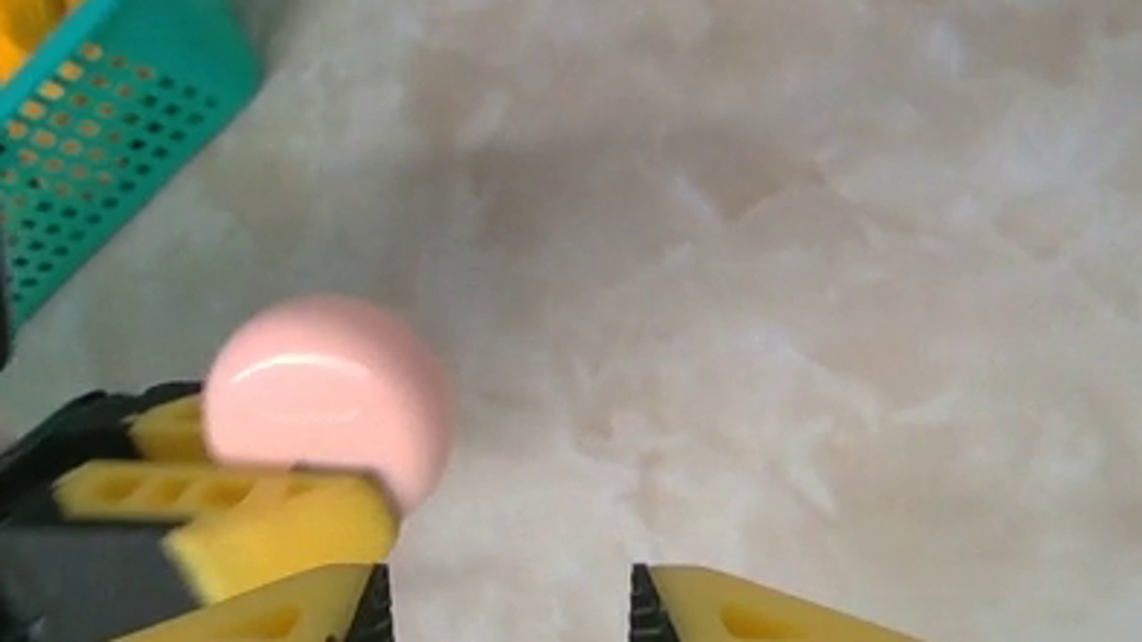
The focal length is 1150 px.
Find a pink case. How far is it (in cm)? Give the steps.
Position in the image: (326, 393)
Endpoints: (215, 358), (453, 427)
Span in pixels = √((453 − 215)² + (427 − 358)²) = 248 px
Actual span ≈ 4.7 cm
Distance = focal length × actual span ÷ span in pixels = 1150 × 4.7 ÷ 248 = 21.8 cm
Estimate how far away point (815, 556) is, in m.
0.297
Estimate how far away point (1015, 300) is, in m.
0.294
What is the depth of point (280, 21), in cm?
49.7
